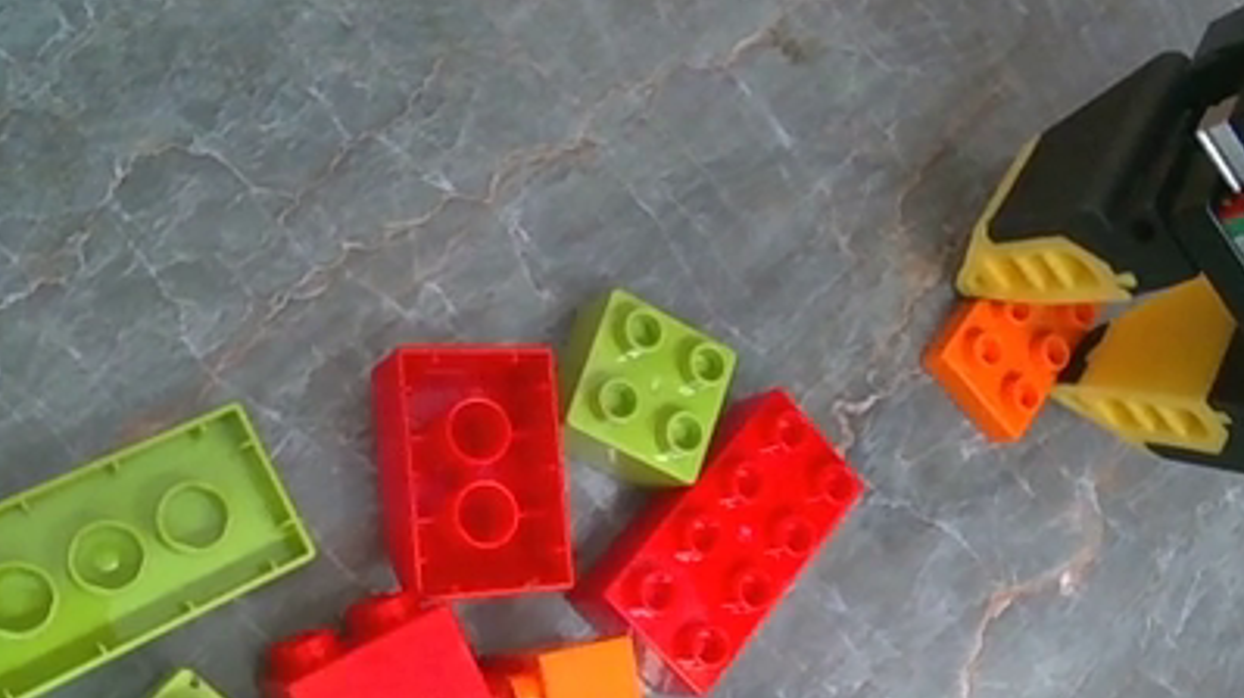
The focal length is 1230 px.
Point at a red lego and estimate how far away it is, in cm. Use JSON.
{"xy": [715, 549], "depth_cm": 25.5}
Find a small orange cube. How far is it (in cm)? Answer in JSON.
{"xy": [999, 359], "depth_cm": 30.9}
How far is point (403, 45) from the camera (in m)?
0.258
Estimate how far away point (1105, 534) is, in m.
0.337
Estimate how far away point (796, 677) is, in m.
0.287
